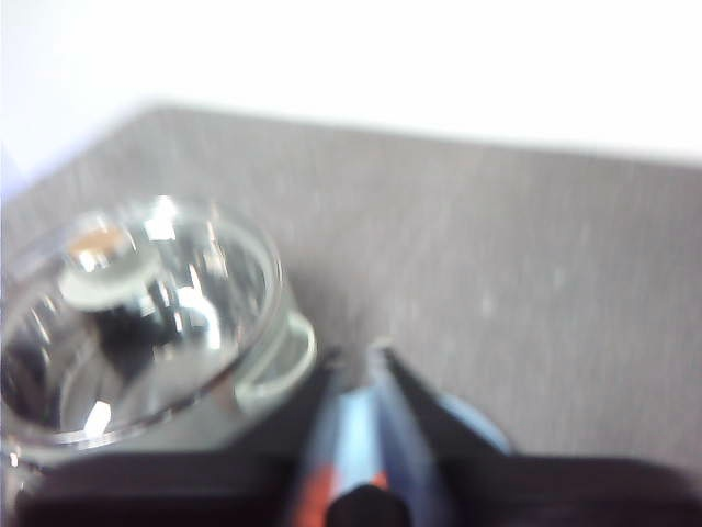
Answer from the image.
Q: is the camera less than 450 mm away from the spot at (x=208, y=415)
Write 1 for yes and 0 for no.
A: 1
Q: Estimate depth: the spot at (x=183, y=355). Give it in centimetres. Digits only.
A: 48.4
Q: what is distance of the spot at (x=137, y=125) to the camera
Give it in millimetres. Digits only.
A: 937
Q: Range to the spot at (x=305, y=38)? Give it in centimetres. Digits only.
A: 79.4
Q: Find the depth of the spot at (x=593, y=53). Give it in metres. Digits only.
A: 0.633
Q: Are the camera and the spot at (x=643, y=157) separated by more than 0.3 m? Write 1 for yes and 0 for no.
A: 1
